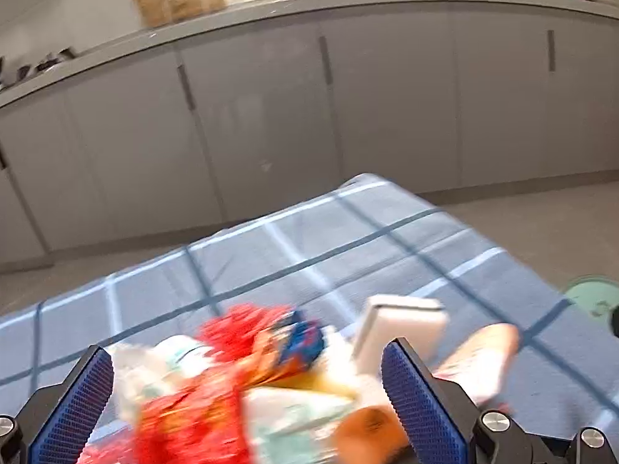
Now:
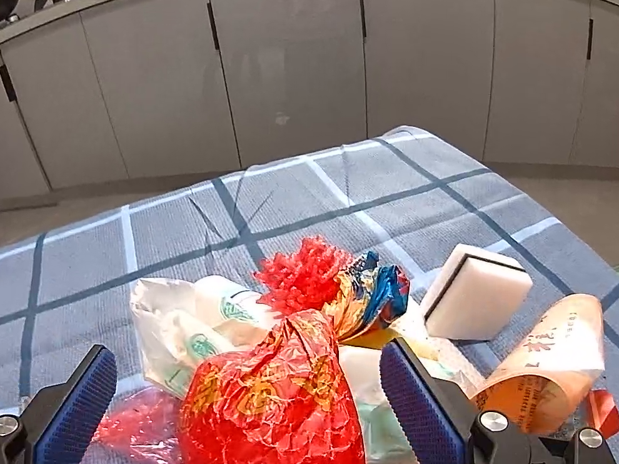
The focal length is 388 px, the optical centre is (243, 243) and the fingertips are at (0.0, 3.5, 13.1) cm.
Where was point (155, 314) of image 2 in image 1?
[125, 370]
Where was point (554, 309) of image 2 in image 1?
[468, 341]
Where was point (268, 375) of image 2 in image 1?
[182, 409]
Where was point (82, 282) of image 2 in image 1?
[75, 345]
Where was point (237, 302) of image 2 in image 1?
[183, 358]
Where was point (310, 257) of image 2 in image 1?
[237, 322]
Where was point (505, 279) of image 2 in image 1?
[418, 321]
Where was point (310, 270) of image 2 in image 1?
[236, 331]
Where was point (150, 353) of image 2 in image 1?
[117, 398]
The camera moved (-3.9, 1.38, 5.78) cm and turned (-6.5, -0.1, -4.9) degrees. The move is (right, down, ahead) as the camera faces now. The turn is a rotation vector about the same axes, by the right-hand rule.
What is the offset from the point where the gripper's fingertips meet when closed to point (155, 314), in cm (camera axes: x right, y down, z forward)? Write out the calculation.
In image 1: (125, 370)
Lens distortion: too large to triangulate
Estimated depth ~ 15.5 cm
Right of the camera = (x - centre x) * depth / focal length = (155 - 243) * 15.5 / 388 = -3.5 cm
Down from the camera = (y - centre y) * depth / focal length = (314 - 243) * 15.5 / 388 = 2.8 cm
Offset = (right, down, depth) - fingertips = (-3.5, 2.8, 15.5) - (0.0, 3.5, 13.1) = (-3.5, -0.7, 2.4) cm
Between the fingers? no
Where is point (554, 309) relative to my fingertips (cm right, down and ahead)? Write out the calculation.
In image 1: (468, 341)
Lens distortion: too large to triangulate
Estimated depth ~ 17.6 cm
Right of the camera ~ 18.9 cm
Down from the camera ~ 4.0 cm
Offset = (right, down, depth) - fingertips = (18.9, 4.0, 17.6) - (0.0, 3.5, 13.1) = (18.9, 0.5, 4.5) cm
Between the fingers? no
